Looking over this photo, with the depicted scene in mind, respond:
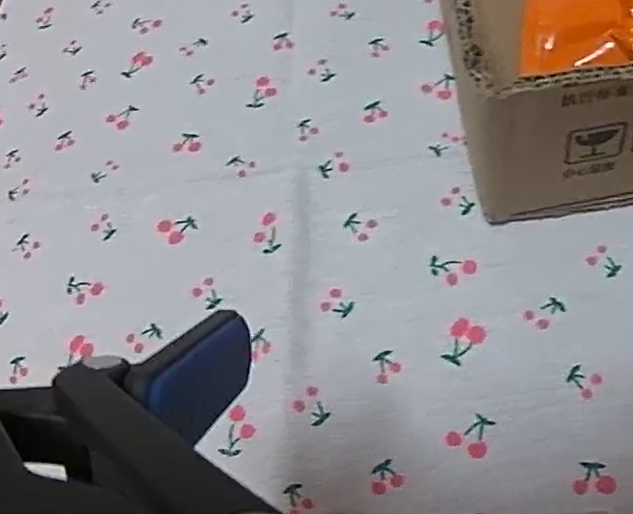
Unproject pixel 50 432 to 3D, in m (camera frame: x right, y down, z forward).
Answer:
(-0.039, 0.026, 0.097)

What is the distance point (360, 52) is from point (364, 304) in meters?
0.124

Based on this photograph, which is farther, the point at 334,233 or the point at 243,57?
the point at 243,57

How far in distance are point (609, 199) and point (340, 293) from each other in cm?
10.5

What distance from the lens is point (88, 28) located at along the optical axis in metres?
0.363

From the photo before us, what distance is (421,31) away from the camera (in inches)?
12.44

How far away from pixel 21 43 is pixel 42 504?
0.359 m

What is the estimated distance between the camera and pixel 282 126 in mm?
303

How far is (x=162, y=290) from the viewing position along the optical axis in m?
0.275

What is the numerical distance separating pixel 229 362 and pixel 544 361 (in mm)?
132

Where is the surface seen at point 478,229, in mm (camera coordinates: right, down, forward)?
(60, -10, 261)

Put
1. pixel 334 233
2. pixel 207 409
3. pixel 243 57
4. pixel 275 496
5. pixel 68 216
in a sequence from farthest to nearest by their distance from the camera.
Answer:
pixel 243 57
pixel 68 216
pixel 334 233
pixel 275 496
pixel 207 409

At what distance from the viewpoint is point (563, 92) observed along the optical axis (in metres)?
0.194

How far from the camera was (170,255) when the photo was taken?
0.927ft

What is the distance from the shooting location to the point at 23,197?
1.023 feet

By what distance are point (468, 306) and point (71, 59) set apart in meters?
0.241

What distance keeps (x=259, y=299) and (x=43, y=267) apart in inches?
3.93

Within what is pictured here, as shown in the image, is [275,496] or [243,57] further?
[243,57]

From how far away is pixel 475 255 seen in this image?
0.256 m

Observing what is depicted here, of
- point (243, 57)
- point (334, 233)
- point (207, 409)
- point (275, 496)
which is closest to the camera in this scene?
point (207, 409)

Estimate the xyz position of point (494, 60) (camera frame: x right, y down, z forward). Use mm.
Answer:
(71, -79, 277)

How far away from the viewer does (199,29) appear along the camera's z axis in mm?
344

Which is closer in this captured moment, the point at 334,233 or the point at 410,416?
the point at 410,416
